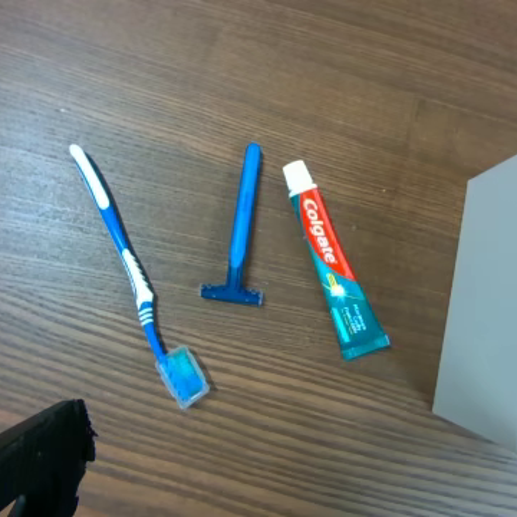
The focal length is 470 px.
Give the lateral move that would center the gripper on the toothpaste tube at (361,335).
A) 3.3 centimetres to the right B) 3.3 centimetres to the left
A)
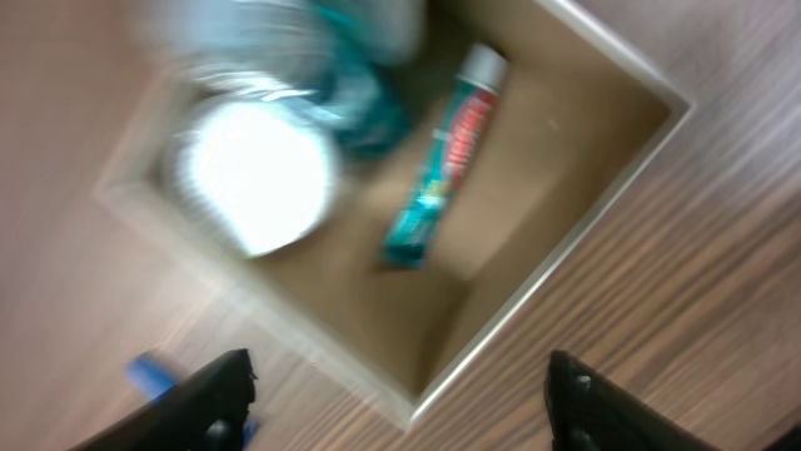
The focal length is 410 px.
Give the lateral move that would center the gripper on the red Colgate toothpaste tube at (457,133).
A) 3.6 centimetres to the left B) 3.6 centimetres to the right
B)
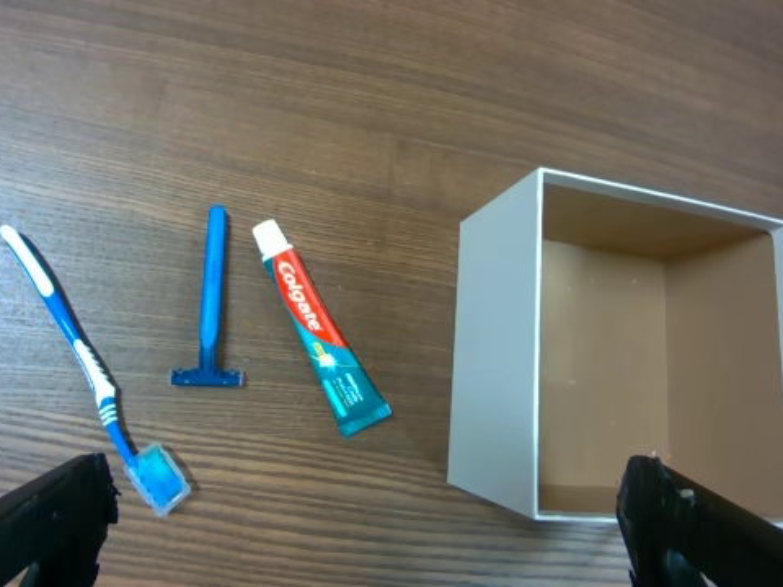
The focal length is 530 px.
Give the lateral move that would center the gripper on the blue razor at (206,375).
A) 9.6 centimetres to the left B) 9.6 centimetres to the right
A)
